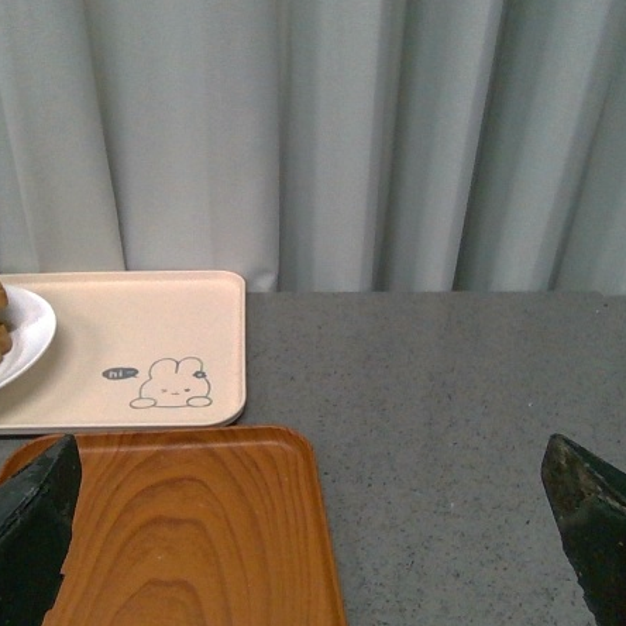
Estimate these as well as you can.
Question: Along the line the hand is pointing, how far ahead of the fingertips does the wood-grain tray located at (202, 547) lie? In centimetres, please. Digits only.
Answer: 15.7

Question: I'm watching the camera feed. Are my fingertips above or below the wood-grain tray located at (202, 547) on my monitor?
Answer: above

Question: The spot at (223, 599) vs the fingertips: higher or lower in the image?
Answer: lower

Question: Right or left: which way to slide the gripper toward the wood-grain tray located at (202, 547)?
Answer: left

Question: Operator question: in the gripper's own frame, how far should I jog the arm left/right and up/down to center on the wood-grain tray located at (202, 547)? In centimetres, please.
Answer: 4.1 left; 22.8 down

